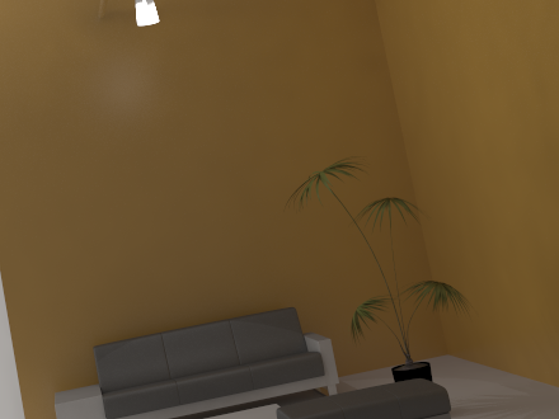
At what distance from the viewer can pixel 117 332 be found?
34.6 ft

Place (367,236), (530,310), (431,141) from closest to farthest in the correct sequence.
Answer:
(530,310) → (431,141) → (367,236)

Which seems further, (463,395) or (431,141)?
(431,141)

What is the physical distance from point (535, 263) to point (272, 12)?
3768mm

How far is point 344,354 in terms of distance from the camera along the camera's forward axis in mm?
10960

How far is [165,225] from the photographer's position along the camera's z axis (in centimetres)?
1066

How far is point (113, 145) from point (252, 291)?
191 centimetres

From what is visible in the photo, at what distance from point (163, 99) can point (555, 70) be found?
4214 mm

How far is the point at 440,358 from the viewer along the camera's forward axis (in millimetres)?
10999

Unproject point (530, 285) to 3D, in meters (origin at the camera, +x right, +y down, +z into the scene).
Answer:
(1.89, 0.56, 8.88)

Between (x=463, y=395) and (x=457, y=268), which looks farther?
(x=457, y=268)

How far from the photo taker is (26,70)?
1045cm

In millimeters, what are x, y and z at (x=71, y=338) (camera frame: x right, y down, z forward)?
(-1929, 1196, 10476)

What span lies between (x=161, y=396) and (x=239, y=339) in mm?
1082

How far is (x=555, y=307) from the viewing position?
8515 mm

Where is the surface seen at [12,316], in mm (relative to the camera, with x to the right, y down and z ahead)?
(-2472, 995, 10374)

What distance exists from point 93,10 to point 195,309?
118 inches

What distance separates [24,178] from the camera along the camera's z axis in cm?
1042

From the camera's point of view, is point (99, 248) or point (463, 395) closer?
point (463, 395)

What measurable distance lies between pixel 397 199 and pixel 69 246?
11.6 ft

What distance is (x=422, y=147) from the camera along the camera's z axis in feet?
34.9

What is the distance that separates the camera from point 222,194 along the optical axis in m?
10.8

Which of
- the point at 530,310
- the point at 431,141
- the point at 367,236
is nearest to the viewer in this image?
the point at 530,310
